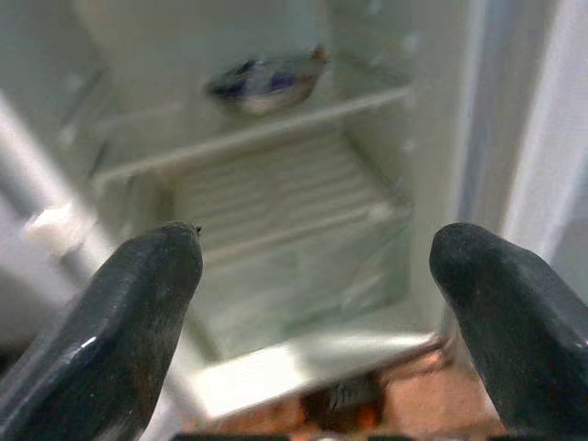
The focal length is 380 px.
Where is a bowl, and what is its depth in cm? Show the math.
Location: (267, 80)
Edges: (210, 95), (321, 74)
Apparent span = sqrt((321 - 210)^2 + (95 - 74)^2) = 113 px
Physical span ≈ 13.3 cm
Distance from the camera = focal length * physical span / apparent span = 380 * 13.3 / 113 = 44.7 cm
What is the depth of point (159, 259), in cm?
7.4
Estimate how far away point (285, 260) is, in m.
0.537
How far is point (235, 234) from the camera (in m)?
0.530
